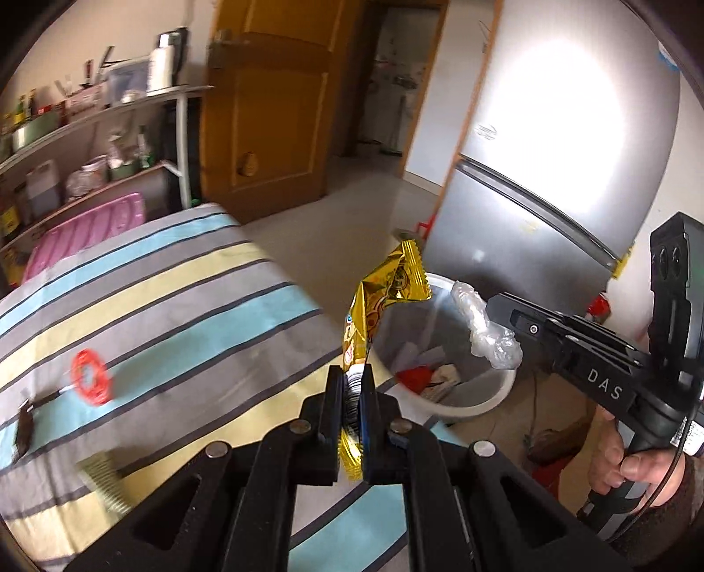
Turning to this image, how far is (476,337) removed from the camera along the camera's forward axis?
165 millimetres

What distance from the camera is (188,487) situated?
0.152ft

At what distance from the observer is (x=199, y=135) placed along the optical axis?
848mm

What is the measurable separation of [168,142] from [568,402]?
213.0cm

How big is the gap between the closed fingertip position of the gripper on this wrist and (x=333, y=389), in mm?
38

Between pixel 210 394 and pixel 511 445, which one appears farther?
pixel 511 445

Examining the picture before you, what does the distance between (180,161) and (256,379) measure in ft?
3.114

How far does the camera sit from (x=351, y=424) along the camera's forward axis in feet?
0.327

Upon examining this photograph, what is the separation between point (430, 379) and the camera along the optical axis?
438 mm

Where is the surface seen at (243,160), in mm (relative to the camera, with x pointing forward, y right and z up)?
(1058, -483, 653)

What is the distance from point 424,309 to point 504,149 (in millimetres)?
422

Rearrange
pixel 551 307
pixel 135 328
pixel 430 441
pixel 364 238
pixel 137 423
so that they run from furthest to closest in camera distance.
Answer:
pixel 364 238
pixel 551 307
pixel 135 328
pixel 137 423
pixel 430 441

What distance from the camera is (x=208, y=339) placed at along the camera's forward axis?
22.6cm

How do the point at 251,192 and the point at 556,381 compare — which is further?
the point at 251,192

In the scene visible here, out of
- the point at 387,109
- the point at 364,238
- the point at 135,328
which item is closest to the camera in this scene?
the point at 135,328

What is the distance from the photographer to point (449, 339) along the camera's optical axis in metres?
0.471

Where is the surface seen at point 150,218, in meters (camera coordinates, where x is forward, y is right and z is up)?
(1.034, -0.977, 0.413)

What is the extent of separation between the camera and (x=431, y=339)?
488 millimetres

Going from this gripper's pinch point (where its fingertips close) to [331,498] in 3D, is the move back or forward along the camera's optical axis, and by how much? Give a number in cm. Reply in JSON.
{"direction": "forward", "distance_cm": 2.1}

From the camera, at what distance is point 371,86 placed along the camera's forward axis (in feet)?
7.697

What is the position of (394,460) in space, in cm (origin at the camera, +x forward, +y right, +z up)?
(6.5, 1.3, -4.3)

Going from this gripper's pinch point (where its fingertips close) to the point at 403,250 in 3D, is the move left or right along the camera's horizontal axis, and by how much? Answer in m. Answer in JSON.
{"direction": "right", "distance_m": 0.031}

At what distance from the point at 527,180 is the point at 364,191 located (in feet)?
5.232

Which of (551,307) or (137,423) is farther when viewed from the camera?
(551,307)

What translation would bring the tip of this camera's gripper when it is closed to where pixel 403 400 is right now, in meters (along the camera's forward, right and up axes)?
(0.091, 0.049, -0.050)

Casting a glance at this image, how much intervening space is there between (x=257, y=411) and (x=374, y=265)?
3.673 feet

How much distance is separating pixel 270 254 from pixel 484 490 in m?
1.204
